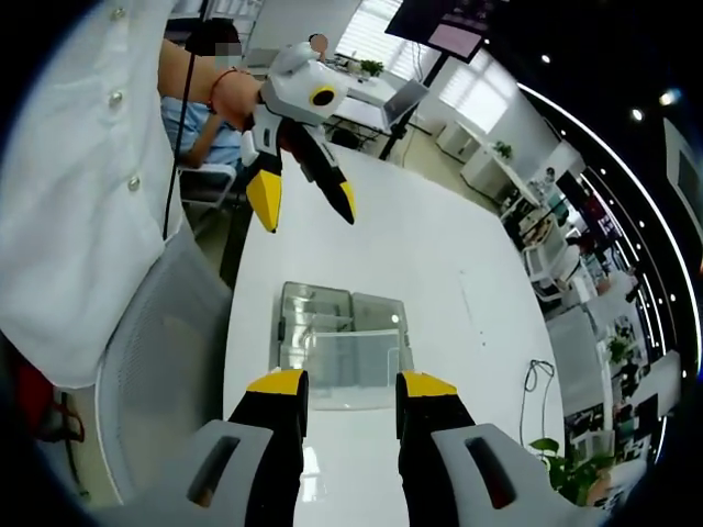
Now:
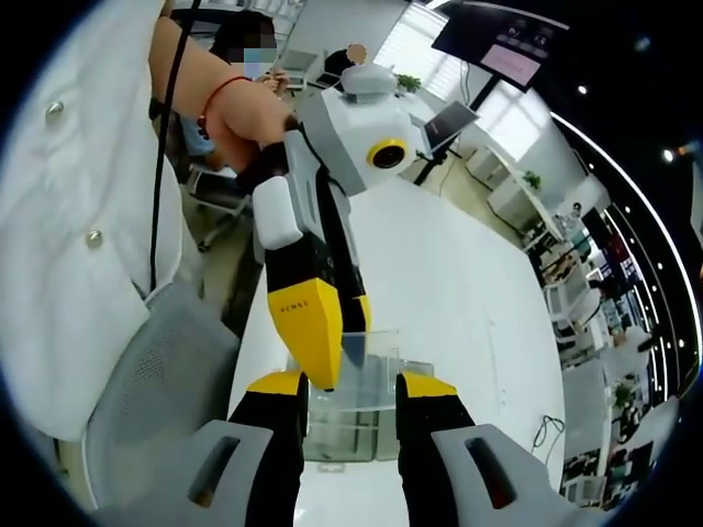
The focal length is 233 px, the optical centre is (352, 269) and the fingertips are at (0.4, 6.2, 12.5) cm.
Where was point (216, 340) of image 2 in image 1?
[212, 288]
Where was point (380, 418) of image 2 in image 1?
[358, 342]
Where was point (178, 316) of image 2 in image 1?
[182, 258]
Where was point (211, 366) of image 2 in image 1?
[208, 314]
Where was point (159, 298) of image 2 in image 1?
[170, 243]
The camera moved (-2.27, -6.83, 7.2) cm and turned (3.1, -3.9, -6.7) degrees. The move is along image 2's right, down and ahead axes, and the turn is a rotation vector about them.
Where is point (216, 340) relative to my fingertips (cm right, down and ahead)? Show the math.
Match in image 1: (212, 288)
Lens distortion: too large to triangulate
Depth by eye ≈ 24.5 cm
Right of the camera ≈ -16.8 cm
Down from the camera ≈ 8.9 cm
Offset = (right, down, depth) − fingertips = (-16.8, 8.9, 24.5) − (0.4, 6.2, 12.5) = (-17.2, 2.7, 12.0) cm
Between the fingers? no
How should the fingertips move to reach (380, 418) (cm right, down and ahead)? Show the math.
Match in image 1: (358, 342)
Lens distortion: too large to triangulate
Depth by eye ≈ 28.3 cm
Right of the camera ≈ 4.1 cm
Down from the camera ≈ 21.5 cm
Offset = (right, down, depth) − fingertips = (4.1, 21.5, 28.3) − (0.4, 6.2, 12.5) = (3.7, 15.3, 15.8) cm
Between the fingers? no
